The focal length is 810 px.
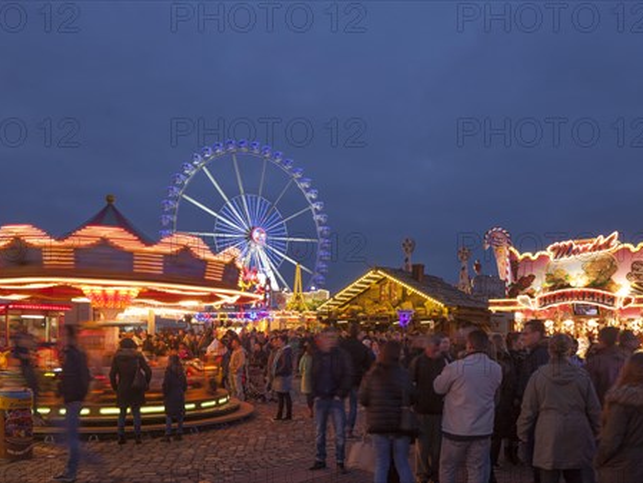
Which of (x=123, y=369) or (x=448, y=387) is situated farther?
(x=123, y=369)

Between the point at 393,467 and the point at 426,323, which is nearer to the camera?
the point at 393,467

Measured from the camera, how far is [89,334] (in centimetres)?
1109

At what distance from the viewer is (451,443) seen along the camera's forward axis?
6.17 meters

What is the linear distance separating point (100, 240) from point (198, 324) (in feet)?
128

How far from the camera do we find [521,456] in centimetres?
626

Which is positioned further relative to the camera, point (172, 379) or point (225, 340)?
point (225, 340)

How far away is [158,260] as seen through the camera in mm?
13940

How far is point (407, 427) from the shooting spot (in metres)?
6.49

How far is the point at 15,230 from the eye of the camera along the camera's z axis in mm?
13339

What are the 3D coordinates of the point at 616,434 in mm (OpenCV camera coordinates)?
(1774, 1163, 4868)

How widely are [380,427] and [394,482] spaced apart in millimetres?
1128

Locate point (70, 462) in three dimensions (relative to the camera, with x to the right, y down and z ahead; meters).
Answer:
(-2.62, 2.30, 8.38)

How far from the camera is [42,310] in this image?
19.6m

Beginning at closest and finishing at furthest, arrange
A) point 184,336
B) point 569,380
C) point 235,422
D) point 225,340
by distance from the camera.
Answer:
point 569,380, point 235,422, point 225,340, point 184,336

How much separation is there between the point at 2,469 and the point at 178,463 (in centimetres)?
202

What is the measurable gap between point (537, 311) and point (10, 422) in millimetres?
22707

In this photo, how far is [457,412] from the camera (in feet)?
20.0

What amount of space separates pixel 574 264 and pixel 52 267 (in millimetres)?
21921

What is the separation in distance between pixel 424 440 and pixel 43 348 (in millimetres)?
9358

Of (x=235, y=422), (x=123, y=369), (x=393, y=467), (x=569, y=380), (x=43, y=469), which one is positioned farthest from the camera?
(x=235, y=422)

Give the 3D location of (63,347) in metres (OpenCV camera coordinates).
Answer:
(-2.89, 1.19, 8.98)

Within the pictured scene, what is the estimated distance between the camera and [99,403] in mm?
12408
